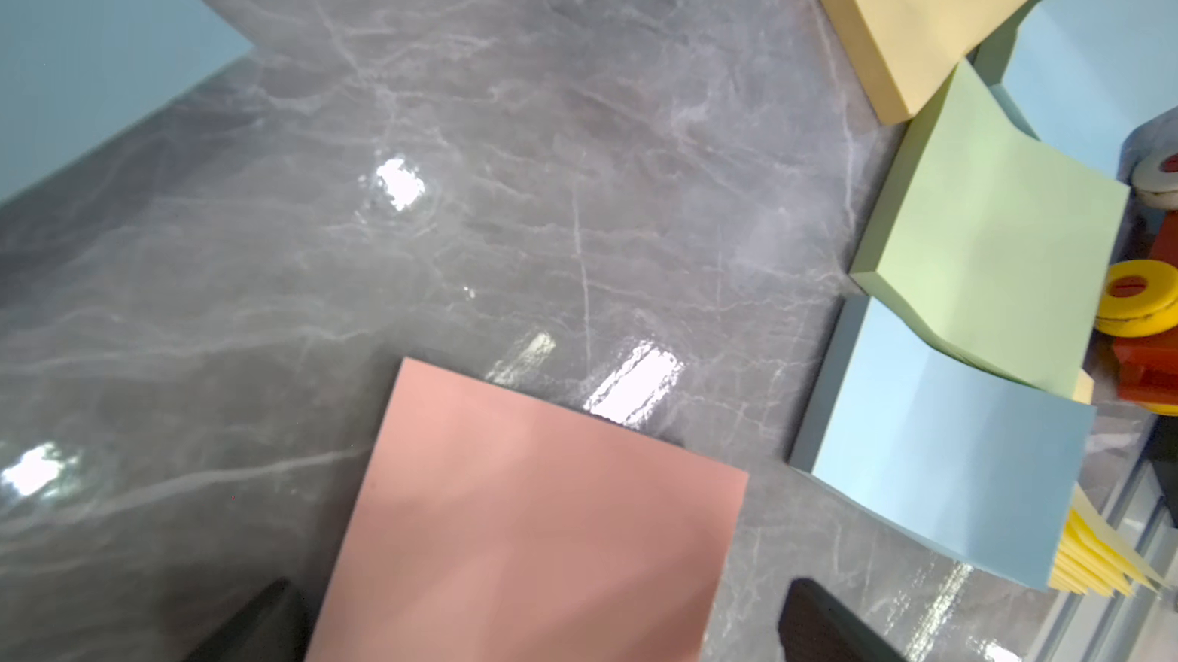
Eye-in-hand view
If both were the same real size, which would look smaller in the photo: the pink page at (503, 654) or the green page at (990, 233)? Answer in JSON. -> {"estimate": "the green page"}
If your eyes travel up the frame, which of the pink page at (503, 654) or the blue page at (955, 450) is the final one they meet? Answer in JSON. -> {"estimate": "the blue page"}
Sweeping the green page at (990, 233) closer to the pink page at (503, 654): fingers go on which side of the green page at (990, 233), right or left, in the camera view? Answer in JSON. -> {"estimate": "right"}
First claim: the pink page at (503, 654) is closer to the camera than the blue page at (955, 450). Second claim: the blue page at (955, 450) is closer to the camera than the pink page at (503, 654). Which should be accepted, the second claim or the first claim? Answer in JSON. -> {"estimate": "the first claim"}
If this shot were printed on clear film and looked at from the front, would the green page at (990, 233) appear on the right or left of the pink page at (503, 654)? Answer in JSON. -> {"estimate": "right"}
